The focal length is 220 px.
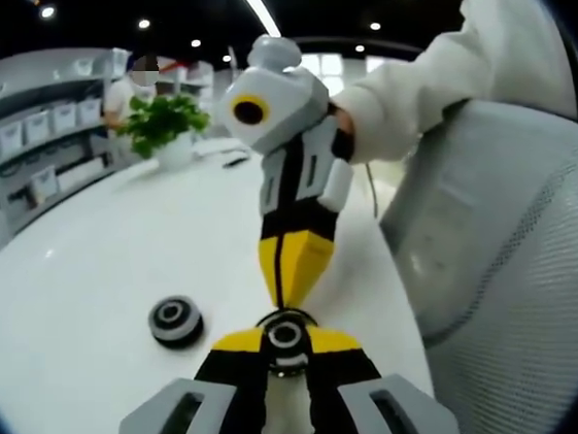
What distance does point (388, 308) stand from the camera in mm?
152

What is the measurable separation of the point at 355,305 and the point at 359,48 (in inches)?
222.93

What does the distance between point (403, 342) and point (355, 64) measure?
18.311ft

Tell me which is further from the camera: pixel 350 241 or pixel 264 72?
pixel 350 241

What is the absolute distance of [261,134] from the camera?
6.35 inches

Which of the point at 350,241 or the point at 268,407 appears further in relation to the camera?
the point at 350,241

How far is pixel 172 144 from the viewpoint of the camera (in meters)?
0.677

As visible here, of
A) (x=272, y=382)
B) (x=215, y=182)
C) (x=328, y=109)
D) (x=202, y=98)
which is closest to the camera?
(x=272, y=382)

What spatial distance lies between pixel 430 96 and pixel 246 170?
1.538 feet

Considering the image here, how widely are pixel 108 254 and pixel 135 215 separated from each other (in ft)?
0.439

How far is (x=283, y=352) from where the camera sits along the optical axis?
0.106m

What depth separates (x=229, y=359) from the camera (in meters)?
0.065

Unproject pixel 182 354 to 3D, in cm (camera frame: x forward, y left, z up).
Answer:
(12.0, 7.5, -9.7)

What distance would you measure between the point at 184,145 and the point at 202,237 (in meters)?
0.607

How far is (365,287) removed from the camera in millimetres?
177

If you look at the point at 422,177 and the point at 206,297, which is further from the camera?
the point at 422,177

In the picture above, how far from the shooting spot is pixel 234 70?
1.703 m

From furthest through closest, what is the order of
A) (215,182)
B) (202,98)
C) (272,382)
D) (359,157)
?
(202,98) → (215,182) → (359,157) → (272,382)

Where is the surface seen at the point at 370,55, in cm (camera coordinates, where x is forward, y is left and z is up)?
(385.7, -194.9, 383.1)

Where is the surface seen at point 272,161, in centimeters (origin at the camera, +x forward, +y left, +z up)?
(18.6, 1.4, 4.9)

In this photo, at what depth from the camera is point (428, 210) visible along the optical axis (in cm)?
21.6

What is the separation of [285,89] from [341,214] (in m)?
0.206

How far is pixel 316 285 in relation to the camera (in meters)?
0.184
